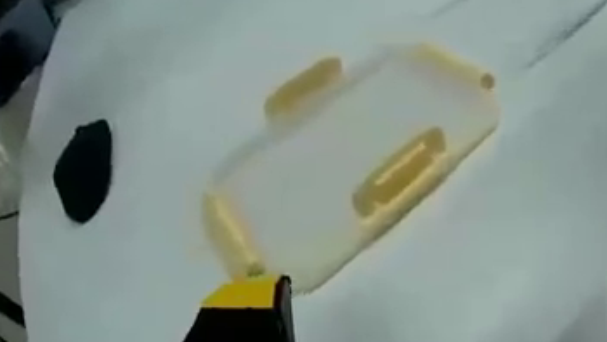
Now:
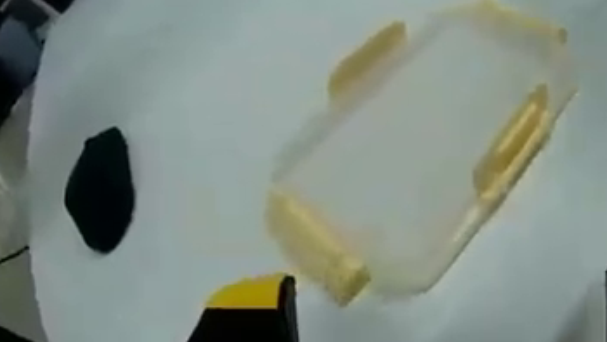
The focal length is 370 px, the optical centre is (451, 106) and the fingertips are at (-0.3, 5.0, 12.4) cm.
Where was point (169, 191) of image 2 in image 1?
[139, 180]
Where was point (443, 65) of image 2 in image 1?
[372, 99]
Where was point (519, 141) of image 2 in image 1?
[404, 176]
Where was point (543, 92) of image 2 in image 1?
[437, 134]
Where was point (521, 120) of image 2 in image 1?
[404, 159]
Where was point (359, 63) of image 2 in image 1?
[293, 93]
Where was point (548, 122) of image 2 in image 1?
[450, 159]
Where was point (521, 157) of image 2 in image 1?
[411, 189]
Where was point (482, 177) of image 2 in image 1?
[363, 204]
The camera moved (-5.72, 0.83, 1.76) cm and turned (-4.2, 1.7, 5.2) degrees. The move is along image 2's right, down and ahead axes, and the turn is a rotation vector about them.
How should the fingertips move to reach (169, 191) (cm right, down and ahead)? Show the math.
In image 1: (139, 180)
Lens distortion: too large to triangulate
Depth by eye ≈ 18.3 cm
Right of the camera ≈ -18.3 cm
Down from the camera ≈ 5.5 cm
Offset = (right, down, depth) - fingertips = (-18.3, 5.5, 18.3) - (-0.3, 5.0, 12.4) = (-18.0, 0.5, 5.9) cm
If I closed now, would that point be between the fingertips? no
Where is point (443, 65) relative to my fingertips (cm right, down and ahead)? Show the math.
In image 1: (372, 99)
Lens distortion: small
Corrected for the turn = (372, 99) rotated by (4.2, -1.7, -5.2) degrees = (359, 79)
Parallax in x = 359 - 443 = -84 px
Pixels from centre = 359 - 451 = -92 px
Depth = (focal length · move right - pixels from centre · move ahead) / parallax = (370 · (-5.72) - (-92) · 1.76) / (-84) = (-2116.4 - (-161.92)) / (-84) = -1954.48 / (-84) = 23.3 cm
Right of the camera = (x - centre x) · depth / focal length = (443 - 451) · 23.3 / 370 = -0.5 cm
Down from the camera = (y - centre y) · depth / focal length = (65 - 106) · 23.3 / 370 = -2.6 cm
Offset = (right, down, depth) - fingertips = (-0.5, -2.6, 23.3) - (-0.3, 5.0, 12.4) = (-0.2, -7.6, 10.9) cm
If I closed now, would that point be between the fingertips? no
